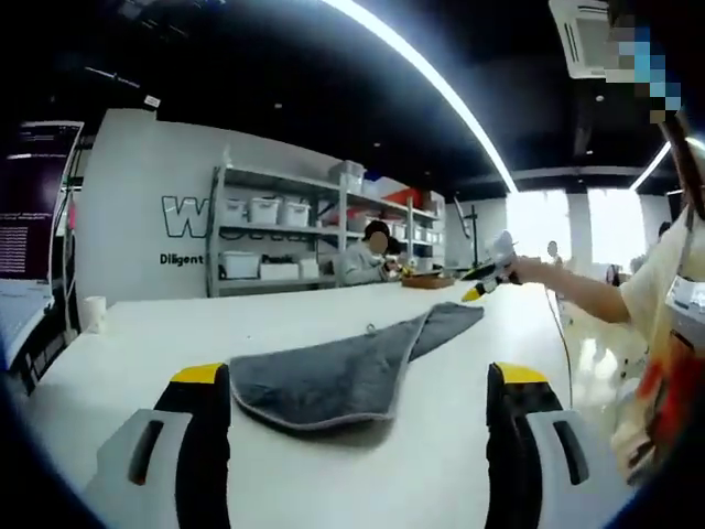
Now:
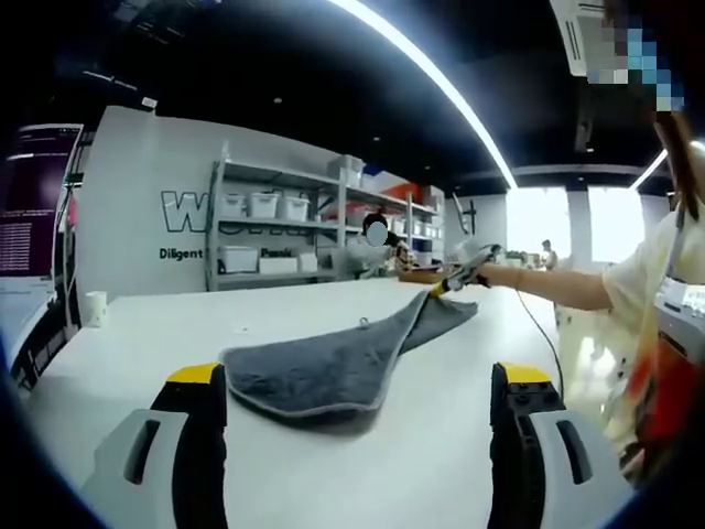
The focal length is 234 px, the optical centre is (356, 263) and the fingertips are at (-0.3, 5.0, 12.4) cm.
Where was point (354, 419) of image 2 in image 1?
[365, 431]
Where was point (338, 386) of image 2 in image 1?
[348, 396]
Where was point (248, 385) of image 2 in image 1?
[256, 397]
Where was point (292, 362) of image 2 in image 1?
[300, 371]
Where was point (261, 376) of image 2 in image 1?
[269, 387]
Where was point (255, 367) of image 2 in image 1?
[262, 377]
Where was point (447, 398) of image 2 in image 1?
[459, 405]
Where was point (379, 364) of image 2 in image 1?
[389, 371]
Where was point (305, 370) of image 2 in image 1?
[314, 381]
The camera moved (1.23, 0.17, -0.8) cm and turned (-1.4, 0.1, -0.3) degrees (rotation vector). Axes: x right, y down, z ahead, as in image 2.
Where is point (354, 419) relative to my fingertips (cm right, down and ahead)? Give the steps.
In image 1: (365, 431)
Lens distortion: too large to triangulate
Depth ≈ 21.8 cm
Right of the camera ≈ -0.3 cm
Down from the camera ≈ 17.4 cm
Offset = (right, down, depth) - fingertips = (-0.3, 17.4, 21.8) - (-0.3, 5.0, 12.4) = (0.0, 12.4, 9.4) cm
Is that point where the fingertips would close? no
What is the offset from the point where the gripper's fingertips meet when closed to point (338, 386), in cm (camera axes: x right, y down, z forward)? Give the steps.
In image 1: (348, 396)
Lens distortion: too large to triangulate
Depth ≈ 27.6 cm
Right of the camera ≈ -2.4 cm
Down from the camera ≈ 16.1 cm
Offset = (right, down, depth) - fingertips = (-2.4, 16.1, 27.6) - (-0.3, 5.0, 12.4) = (-2.1, 11.1, 15.2) cm
Is that point where the fingertips would close? no
